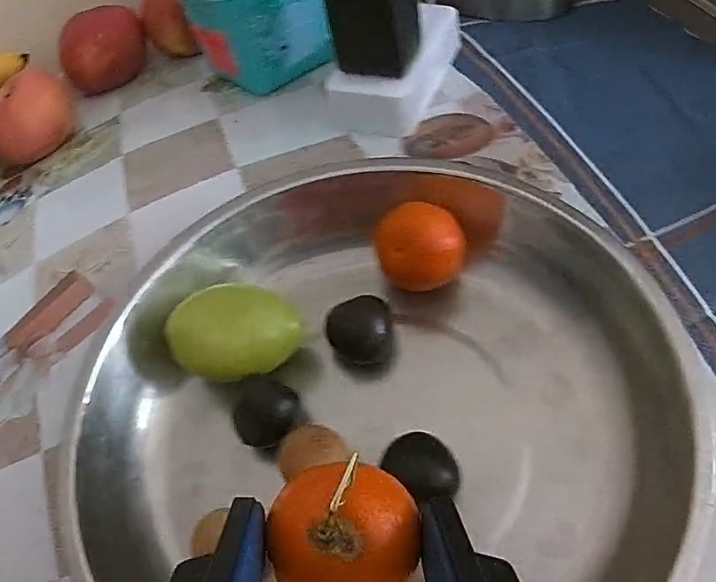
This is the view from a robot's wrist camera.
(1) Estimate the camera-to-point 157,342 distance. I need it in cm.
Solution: 21.8 cm
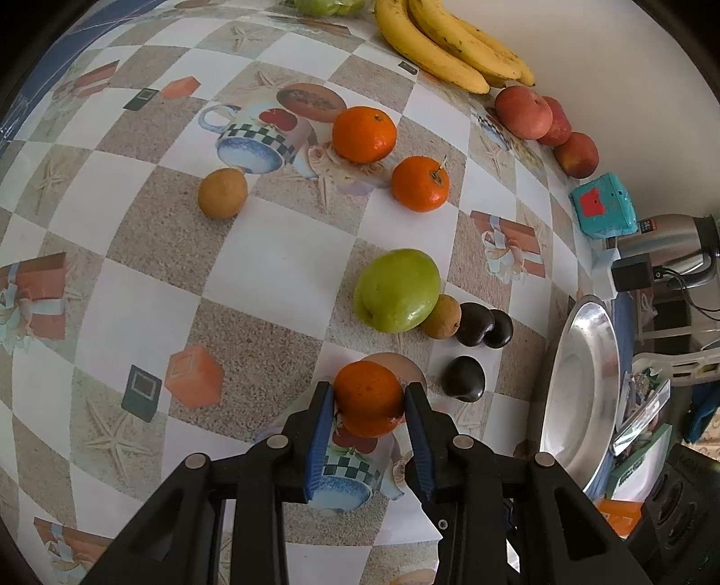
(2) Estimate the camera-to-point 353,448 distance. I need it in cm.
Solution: 14.0 cm
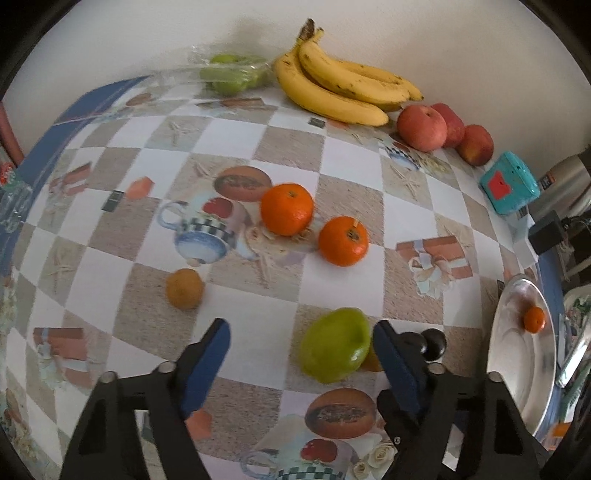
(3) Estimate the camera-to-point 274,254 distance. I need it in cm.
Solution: 16.9 cm
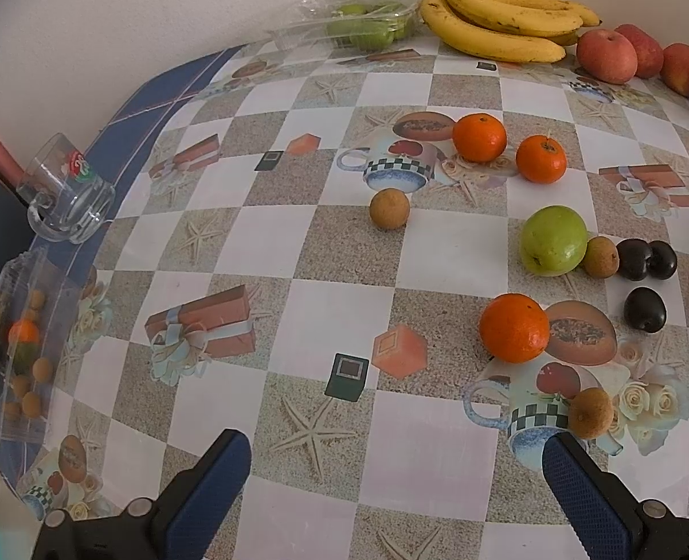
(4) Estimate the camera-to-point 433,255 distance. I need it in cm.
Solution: 21.3 cm
